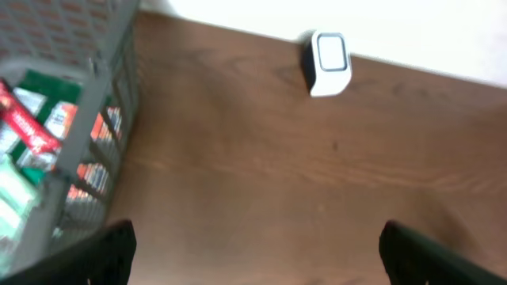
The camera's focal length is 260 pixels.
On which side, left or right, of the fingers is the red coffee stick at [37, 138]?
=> left
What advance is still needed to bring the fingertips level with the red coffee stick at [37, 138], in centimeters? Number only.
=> 26.6
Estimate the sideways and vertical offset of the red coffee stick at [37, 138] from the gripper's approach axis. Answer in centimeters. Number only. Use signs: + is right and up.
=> [-31.9, -8.7]
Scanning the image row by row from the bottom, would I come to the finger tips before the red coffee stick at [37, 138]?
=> yes
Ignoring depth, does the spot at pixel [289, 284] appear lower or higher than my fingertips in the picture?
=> lower
